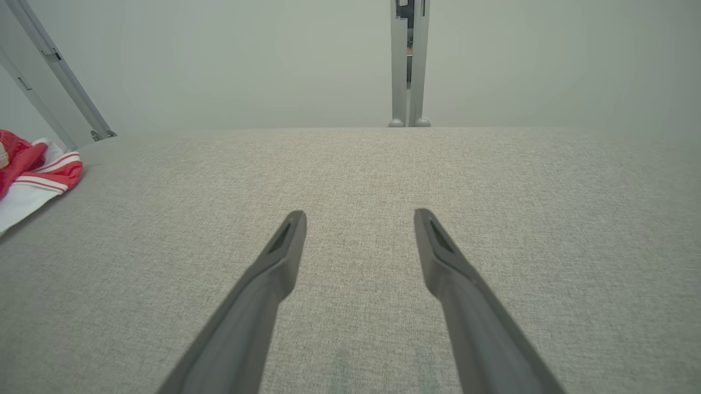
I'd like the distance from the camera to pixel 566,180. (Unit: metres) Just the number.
0.270
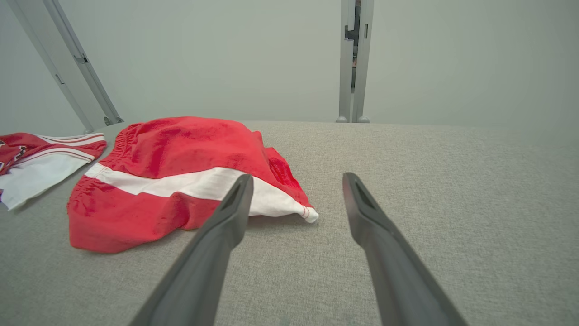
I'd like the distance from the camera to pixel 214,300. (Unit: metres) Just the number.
0.066
